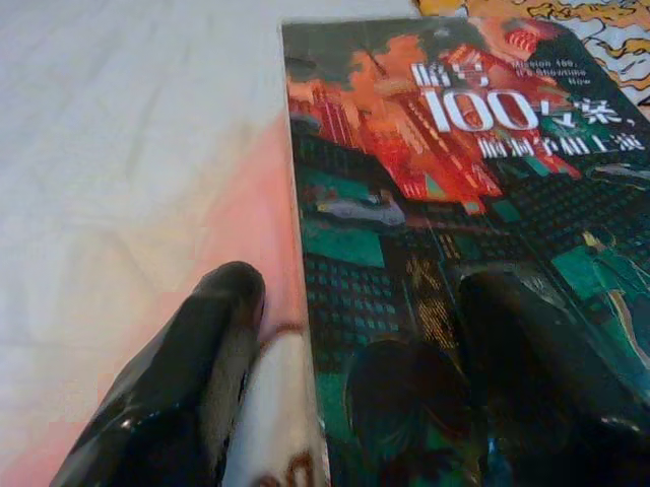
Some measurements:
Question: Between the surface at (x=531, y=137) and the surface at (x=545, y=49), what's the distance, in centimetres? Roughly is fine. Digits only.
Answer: 7

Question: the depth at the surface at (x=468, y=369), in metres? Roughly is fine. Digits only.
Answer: 0.09

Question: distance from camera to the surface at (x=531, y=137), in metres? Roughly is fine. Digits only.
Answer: 0.14

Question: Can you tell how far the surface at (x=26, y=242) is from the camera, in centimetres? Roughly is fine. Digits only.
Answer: 26

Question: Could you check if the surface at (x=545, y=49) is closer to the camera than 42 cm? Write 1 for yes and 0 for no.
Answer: 1

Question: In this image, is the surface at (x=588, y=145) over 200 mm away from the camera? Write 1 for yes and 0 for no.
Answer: 0

